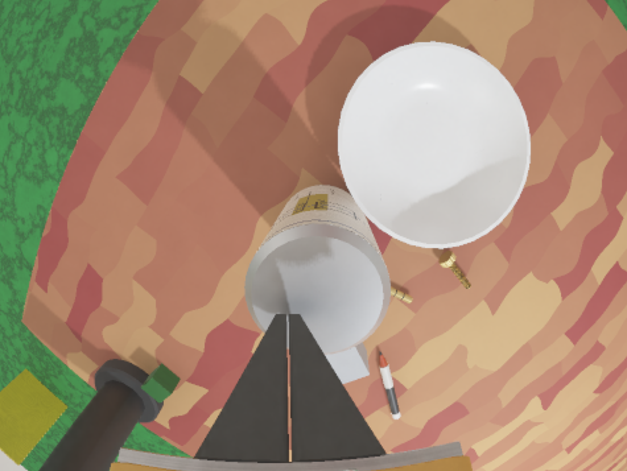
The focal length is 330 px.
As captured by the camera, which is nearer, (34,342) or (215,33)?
(215,33)

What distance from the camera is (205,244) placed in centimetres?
26.8

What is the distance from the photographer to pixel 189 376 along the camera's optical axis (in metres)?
0.313

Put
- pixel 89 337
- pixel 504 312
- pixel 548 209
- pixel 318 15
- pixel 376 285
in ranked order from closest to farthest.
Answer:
pixel 376 285 → pixel 318 15 → pixel 548 209 → pixel 504 312 → pixel 89 337

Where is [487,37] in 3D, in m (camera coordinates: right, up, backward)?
(0.141, 0.156, -0.207)

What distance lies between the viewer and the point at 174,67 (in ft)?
0.741

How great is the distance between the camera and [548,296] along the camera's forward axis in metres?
0.267

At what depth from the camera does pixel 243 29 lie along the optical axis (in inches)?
8.51

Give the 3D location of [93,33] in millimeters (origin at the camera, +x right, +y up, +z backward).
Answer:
(-815, 779, -898)

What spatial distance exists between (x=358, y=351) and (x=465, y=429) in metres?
0.212

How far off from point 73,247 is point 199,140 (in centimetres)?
18.2

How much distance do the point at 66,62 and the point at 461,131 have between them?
1422 millimetres

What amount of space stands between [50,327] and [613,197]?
64.9 cm

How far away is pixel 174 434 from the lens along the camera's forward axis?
1.141ft

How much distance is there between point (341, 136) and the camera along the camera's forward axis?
8.12 inches

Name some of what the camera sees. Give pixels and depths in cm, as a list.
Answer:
- bowl (433, 144): 23.2 cm
- block (161, 383): 29.0 cm
- bolt (448, 260): 24.7 cm
- pen (390, 387): 29.2 cm
- can (321, 271): 13.8 cm

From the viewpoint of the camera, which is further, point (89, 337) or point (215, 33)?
point (89, 337)

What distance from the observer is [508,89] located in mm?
189
